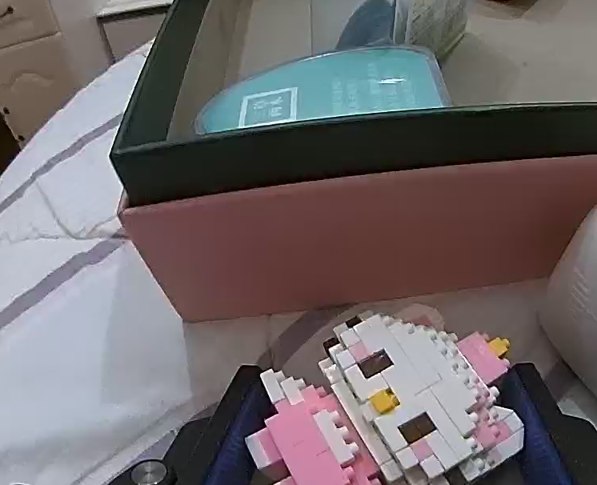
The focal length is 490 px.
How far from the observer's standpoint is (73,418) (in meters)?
0.118

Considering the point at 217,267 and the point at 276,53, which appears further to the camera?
the point at 276,53

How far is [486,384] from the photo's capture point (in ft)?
0.304

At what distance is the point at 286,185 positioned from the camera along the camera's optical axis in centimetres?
10.0

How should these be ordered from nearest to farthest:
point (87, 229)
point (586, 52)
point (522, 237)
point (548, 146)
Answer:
point (548, 146)
point (522, 237)
point (87, 229)
point (586, 52)

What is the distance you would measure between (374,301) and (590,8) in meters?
0.234

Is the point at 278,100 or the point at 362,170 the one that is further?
the point at 278,100

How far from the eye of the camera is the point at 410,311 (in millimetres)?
122

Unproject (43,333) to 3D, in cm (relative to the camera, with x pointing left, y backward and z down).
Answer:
(8.0, -13.7, 2.7)

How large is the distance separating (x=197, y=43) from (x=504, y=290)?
0.128m

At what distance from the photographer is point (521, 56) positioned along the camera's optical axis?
0.195m

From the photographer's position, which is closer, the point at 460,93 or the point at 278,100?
the point at 278,100

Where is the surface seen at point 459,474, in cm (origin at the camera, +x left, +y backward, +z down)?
(-3.0, -8.4, 4.5)

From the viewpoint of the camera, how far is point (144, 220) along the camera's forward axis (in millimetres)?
105

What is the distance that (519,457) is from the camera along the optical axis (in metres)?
0.091

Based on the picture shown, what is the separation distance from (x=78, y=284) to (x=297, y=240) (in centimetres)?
8.0

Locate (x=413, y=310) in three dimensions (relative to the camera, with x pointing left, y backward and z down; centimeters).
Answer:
(-2.9, -12.3, 1.8)

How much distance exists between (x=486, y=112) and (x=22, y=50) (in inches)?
45.65

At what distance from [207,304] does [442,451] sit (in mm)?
72

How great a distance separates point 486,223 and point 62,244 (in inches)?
5.37

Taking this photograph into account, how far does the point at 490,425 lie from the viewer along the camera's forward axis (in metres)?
0.089

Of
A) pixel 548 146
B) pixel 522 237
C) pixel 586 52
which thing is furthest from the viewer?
pixel 586 52

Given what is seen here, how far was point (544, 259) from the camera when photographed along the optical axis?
0.399 ft
